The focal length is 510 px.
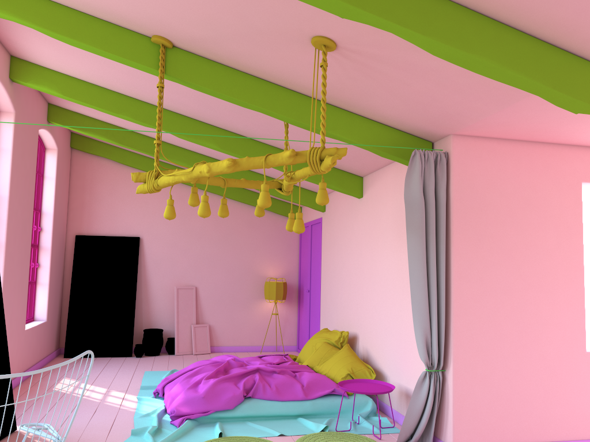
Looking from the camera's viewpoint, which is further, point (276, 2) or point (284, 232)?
point (284, 232)

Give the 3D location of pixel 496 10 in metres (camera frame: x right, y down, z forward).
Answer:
(1.14, -1.22, 2.88)

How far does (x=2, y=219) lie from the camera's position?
6.27 meters

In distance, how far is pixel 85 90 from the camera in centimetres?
629

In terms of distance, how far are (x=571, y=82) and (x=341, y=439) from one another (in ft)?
12.0

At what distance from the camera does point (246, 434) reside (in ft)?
16.6

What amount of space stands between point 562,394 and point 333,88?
355cm

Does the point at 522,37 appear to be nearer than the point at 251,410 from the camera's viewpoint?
Yes

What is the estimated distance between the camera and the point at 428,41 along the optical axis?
2.89m

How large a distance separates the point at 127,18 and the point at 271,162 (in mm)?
1872

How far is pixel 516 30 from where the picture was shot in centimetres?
299

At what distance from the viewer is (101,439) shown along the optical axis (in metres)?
4.81

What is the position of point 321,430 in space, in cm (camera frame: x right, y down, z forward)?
(28, 210, 525)

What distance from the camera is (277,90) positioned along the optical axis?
4744 mm

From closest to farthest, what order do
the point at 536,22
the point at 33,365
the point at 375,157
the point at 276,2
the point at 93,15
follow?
the point at 536,22 < the point at 276,2 < the point at 93,15 < the point at 375,157 < the point at 33,365

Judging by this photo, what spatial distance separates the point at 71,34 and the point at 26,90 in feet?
9.67

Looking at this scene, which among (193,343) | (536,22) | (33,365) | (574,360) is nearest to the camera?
(536,22)

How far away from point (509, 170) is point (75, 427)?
4968mm

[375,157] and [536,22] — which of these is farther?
[375,157]

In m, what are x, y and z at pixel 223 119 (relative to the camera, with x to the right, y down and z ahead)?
(-0.87, -1.31, 6.23)

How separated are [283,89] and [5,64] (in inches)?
139

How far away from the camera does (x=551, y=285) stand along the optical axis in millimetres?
4858

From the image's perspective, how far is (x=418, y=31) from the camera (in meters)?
2.84
